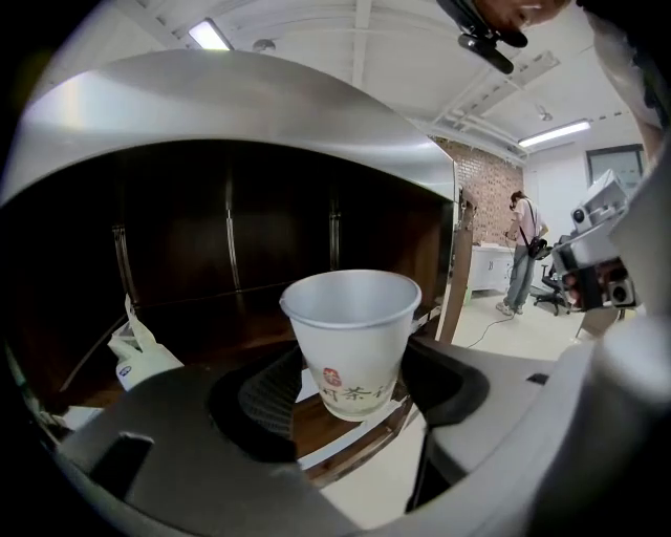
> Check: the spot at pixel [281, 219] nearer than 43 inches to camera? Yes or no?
yes
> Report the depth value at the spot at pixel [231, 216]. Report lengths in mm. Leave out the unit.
384
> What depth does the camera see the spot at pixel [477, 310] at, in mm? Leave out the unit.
1756
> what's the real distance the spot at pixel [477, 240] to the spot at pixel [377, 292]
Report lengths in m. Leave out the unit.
3.168
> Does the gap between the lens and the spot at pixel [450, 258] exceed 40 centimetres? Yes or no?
no
